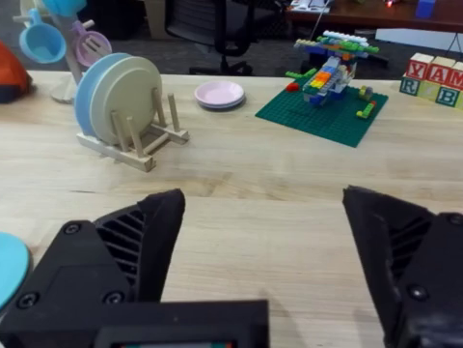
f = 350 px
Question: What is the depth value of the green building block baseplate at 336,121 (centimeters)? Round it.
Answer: 52 centimeters.

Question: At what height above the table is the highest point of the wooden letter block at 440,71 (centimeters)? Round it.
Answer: 6 centimeters.

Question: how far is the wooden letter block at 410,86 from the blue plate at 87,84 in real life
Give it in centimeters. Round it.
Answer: 48 centimeters.

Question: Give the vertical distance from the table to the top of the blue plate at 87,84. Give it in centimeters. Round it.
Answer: 12 centimeters.

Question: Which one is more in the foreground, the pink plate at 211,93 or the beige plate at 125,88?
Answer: The beige plate.

